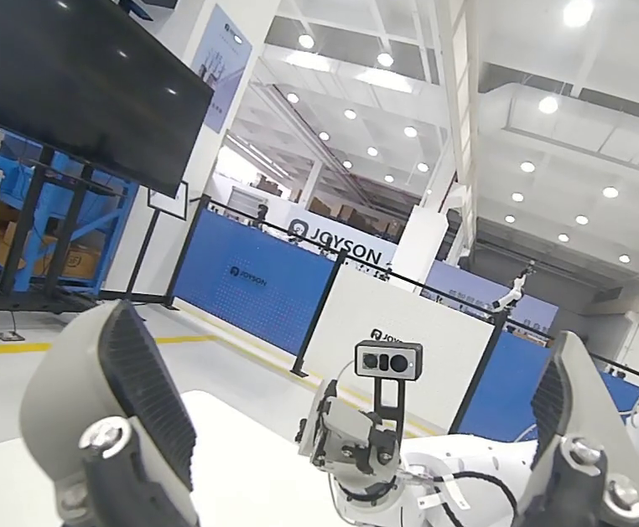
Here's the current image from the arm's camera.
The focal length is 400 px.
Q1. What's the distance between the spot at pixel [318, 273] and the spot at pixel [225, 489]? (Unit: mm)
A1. 3121 mm

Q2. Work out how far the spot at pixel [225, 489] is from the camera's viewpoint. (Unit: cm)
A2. 56.3 cm

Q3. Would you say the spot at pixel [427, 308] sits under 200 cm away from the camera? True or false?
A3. false

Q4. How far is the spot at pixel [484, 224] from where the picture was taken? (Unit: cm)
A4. 805.9 cm

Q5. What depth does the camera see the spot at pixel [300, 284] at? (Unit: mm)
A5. 3709 mm

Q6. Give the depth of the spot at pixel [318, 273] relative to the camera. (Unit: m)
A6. 3.672 m

